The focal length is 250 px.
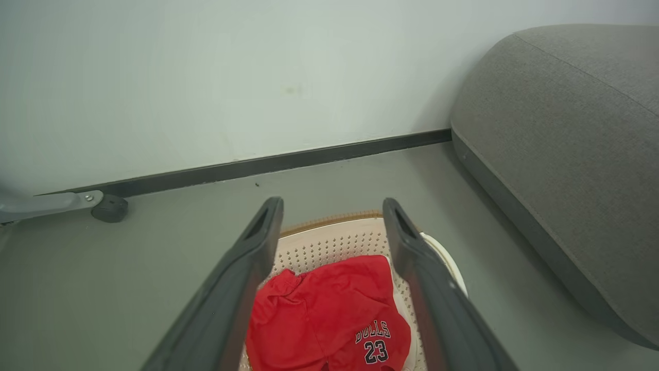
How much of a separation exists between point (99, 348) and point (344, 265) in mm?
409

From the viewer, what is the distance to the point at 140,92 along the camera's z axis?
403 mm

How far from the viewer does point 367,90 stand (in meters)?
0.519

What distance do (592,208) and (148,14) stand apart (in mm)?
690

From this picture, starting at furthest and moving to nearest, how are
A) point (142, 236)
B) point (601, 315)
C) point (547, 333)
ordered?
point (142, 236) > point (547, 333) > point (601, 315)

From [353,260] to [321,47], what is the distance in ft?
1.221

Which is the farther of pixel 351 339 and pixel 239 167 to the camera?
pixel 239 167

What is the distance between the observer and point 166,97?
16.61 inches

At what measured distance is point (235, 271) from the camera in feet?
0.248

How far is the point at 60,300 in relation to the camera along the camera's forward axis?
1.331 feet

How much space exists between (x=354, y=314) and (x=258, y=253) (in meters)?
0.354

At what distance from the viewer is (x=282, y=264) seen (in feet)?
1.278

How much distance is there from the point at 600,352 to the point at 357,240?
0.464m

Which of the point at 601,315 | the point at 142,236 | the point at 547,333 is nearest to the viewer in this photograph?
the point at 601,315

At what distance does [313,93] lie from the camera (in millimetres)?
493

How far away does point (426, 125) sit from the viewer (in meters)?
0.642

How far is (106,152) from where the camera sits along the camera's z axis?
46.2 centimetres

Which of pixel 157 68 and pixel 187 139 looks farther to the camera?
pixel 187 139

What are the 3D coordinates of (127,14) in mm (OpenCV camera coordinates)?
(-283, -256, 324)

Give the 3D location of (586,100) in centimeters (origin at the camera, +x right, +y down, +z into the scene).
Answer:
(36.1, -13.9, 33.2)

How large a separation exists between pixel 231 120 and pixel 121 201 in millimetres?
286

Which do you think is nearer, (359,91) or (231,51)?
(231,51)

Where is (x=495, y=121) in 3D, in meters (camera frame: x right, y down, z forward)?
(0.312, -0.146, 0.463)
